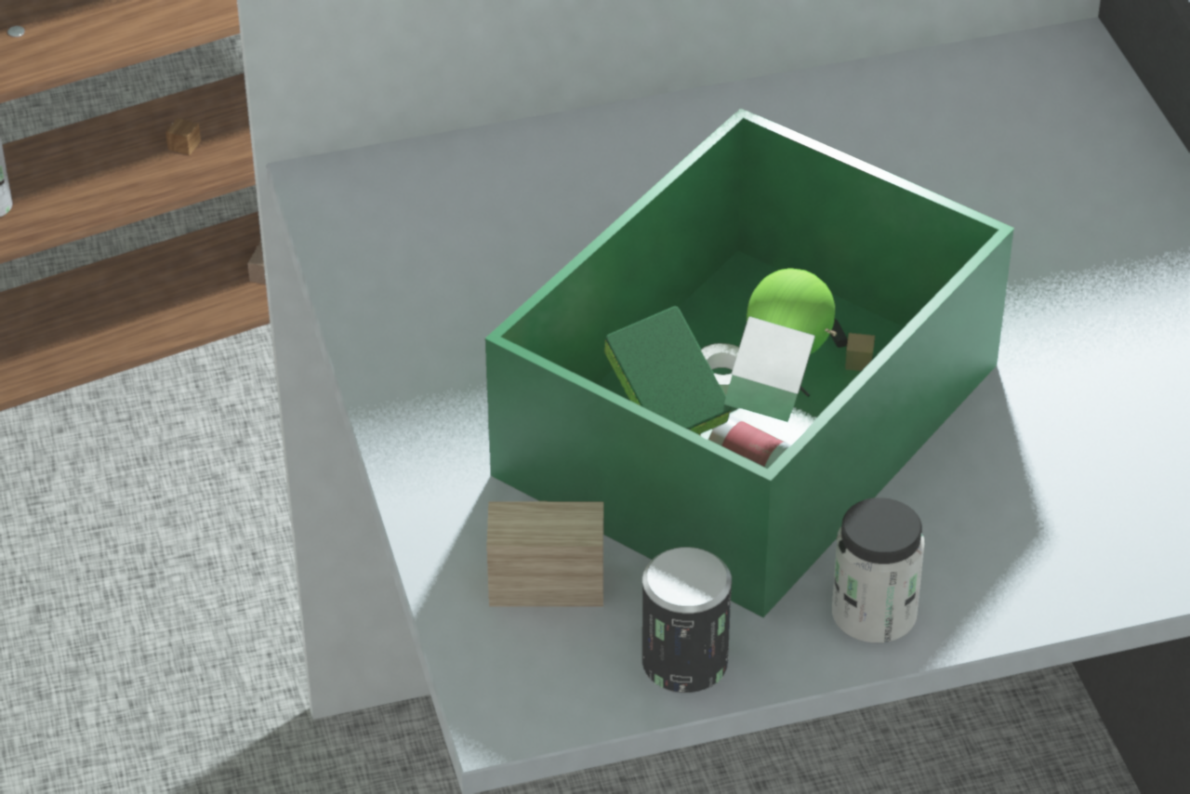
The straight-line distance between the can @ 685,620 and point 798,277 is 0.4 m.
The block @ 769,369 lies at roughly 2.6 m from the camera.
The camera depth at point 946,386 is 2.8 m.
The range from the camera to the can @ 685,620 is 2.5 m.
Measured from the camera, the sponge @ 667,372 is 2.7 m away.
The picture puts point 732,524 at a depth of 2.6 m.
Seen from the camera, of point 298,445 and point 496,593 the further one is point 298,445.
